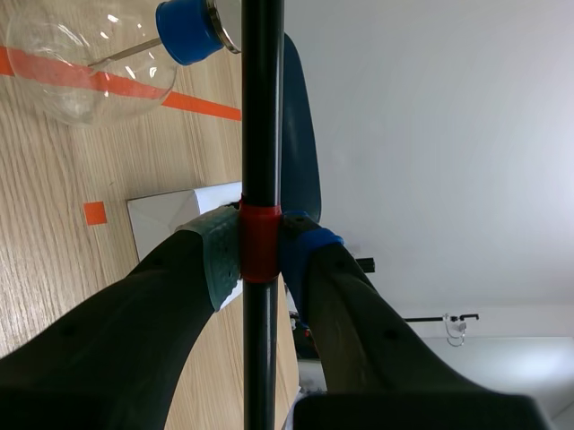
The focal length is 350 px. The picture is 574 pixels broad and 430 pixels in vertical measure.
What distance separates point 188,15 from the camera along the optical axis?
219 millimetres

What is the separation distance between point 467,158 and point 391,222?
49.9 cm

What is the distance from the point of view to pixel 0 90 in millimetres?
233

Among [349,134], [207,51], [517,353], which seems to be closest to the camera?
[207,51]

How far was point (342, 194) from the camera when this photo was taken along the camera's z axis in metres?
1.72

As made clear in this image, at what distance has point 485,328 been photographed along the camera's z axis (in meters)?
2.17

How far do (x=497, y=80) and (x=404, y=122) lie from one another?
334 millimetres

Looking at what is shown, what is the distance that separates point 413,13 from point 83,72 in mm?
1098

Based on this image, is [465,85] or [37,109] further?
[465,85]

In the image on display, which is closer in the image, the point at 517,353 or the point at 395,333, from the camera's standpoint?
the point at 395,333

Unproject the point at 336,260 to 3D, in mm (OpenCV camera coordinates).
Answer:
(11, 12, 91)

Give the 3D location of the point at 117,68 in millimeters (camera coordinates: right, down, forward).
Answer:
(-130, -107, 257)

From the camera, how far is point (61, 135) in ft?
0.89

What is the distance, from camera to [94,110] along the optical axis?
30.3cm

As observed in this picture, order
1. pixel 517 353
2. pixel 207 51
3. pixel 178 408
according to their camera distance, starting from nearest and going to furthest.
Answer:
pixel 207 51, pixel 178 408, pixel 517 353

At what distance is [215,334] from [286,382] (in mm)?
273

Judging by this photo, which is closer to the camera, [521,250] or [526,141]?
[526,141]

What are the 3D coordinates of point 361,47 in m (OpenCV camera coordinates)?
(0.237, -0.569, 1.194)

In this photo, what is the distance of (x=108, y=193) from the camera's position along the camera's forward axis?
31.0 centimetres

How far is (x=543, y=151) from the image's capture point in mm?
1346

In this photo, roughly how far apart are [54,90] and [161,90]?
8.4 centimetres

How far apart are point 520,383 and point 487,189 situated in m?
1.62

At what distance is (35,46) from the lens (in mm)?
257
